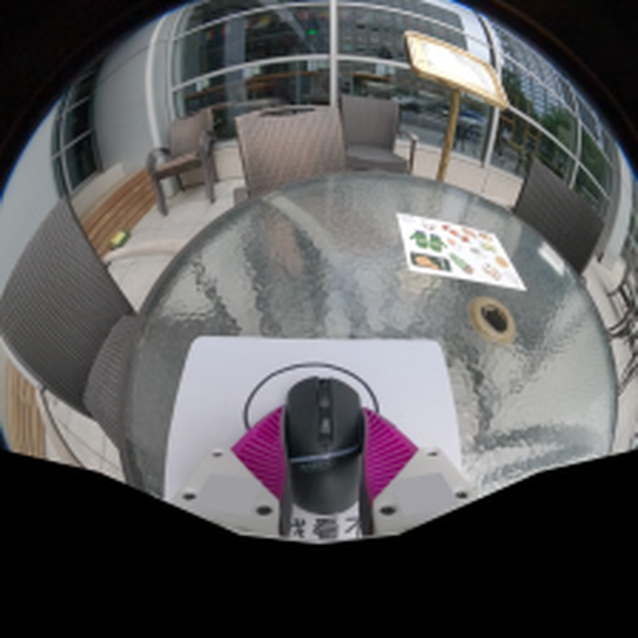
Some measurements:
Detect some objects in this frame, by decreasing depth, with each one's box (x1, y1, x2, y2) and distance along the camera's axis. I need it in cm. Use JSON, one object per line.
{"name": "brown wicker chair", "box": [145, 108, 219, 214], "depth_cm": 183.6}
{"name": "green object", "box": [111, 231, 131, 248], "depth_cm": 168.9}
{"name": "brown wicker chair", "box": [342, 94, 419, 174], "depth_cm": 168.4}
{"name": "brown wicker chair", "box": [236, 105, 345, 202], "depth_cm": 91.3}
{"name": "green object", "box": [410, 231, 427, 248], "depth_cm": 36.0}
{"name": "paper with vegetable pictures", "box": [396, 214, 527, 291], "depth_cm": 34.8}
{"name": "white mouse pad", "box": [165, 336, 461, 501], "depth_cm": 22.3}

